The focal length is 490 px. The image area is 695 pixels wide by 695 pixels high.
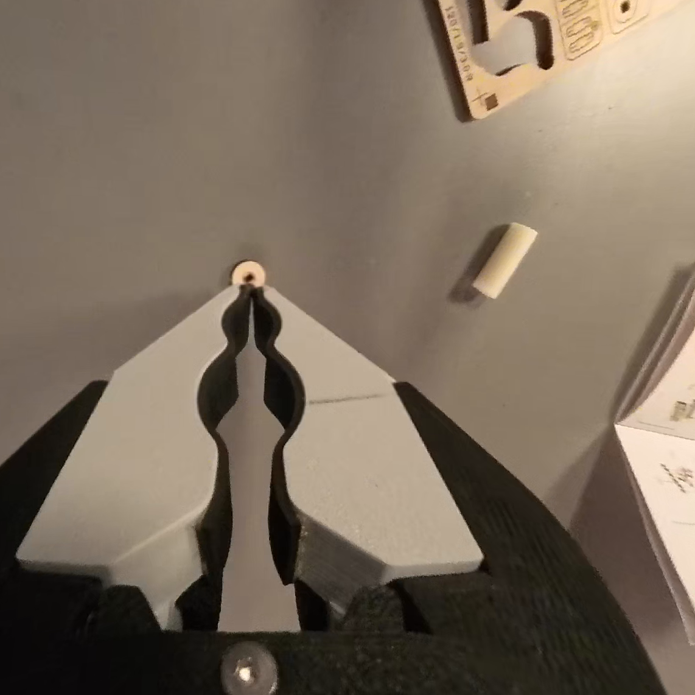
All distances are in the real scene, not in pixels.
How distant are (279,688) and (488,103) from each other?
17.7 centimetres

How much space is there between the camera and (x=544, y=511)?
79 millimetres

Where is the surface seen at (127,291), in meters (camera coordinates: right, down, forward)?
(-0.071, -0.018, 0.146)

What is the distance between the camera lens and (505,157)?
0.611ft

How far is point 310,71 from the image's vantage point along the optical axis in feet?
0.484

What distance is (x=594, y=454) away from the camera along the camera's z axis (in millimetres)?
264

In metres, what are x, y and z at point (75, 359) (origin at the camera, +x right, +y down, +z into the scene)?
(-0.089, 0.004, 0.146)

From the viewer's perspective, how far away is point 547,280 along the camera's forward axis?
0.214m

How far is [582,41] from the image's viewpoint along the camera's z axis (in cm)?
17.9

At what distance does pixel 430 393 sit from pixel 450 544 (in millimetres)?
141

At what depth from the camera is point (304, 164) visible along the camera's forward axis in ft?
0.514

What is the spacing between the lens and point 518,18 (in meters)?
0.170

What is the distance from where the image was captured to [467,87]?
0.550 feet

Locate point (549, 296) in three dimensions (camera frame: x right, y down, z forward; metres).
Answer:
(0.078, -0.022, 0.217)
